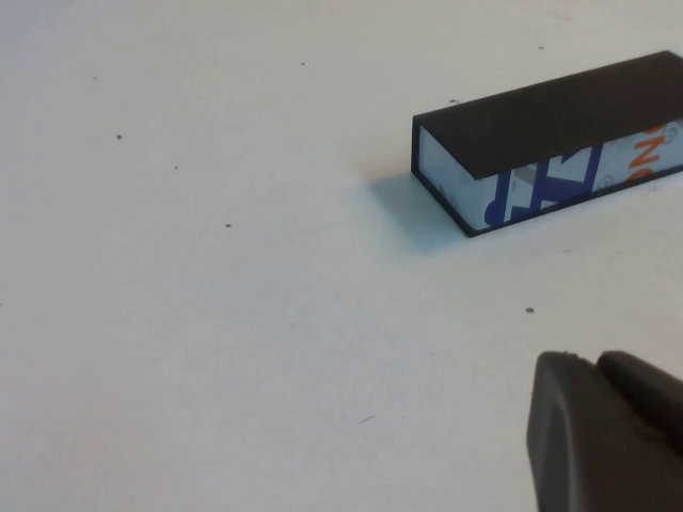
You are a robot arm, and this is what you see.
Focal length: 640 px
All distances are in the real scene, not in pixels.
The estimated distance from the spot at pixel [186, 400] to the spot at pixel [495, 77] is 12 inches.
From the camera's viewpoint, the farther of the spot at pixel [189, 416] and the spot at pixel [495, 77] is the spot at pixel [495, 77].
The range from the camera to the spot at pixel [649, 296] is 11 inches.
The distance from the camera to the spot at pixel [486, 444] comes out to 9 inches.
The spot at pixel [638, 321] sits 11 inches from the camera.
